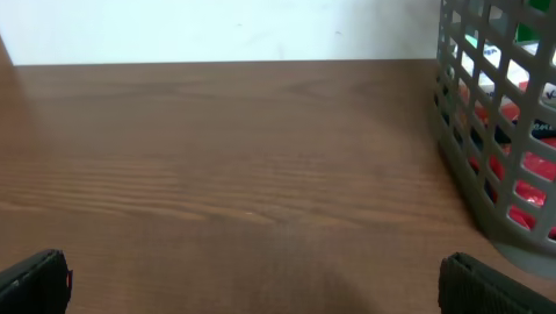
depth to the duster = not in frame
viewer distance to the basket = 29 centimeters
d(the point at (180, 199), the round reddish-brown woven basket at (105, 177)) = not in frame
